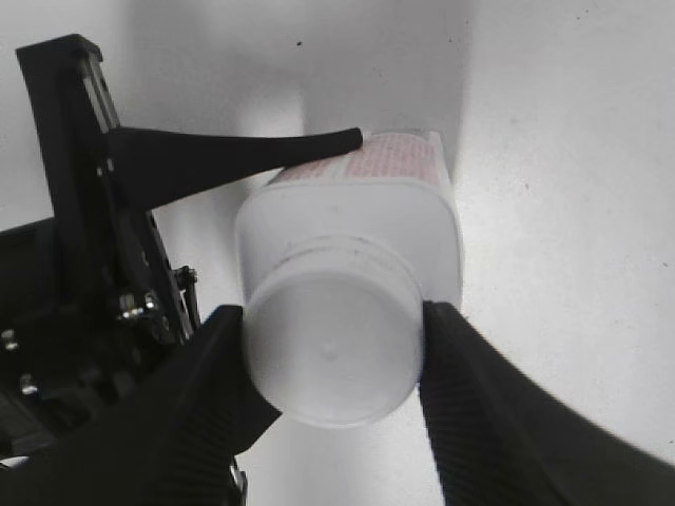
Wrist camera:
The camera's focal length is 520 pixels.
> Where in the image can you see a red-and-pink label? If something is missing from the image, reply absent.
<389, 160>
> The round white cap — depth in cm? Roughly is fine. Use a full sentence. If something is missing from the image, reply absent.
The photo places the round white cap at a depth of 11 centimeters.
